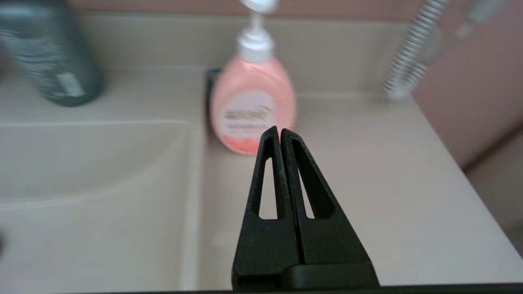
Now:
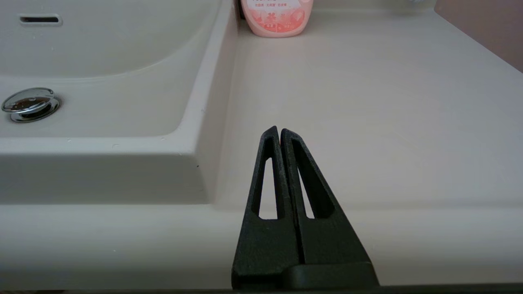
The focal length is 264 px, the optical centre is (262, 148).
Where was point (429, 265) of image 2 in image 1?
out of view
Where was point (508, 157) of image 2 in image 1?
out of view
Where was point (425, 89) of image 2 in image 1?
[405, 246]
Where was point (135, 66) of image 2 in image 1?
[91, 186]
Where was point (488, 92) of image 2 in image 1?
[462, 248]
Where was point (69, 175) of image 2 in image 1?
out of view
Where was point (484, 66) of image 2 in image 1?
[458, 203]
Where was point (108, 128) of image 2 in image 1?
out of view
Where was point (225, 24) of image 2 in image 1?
[198, 189]
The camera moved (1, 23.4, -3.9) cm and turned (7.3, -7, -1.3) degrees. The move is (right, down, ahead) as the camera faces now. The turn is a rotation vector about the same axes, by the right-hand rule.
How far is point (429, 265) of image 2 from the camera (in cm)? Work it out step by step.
In image 1: out of view, so can't triangulate
Depth ≈ 17.6 cm
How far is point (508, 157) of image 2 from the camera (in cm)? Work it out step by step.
In image 1: out of view, so can't triangulate
Depth ≈ 24.3 cm
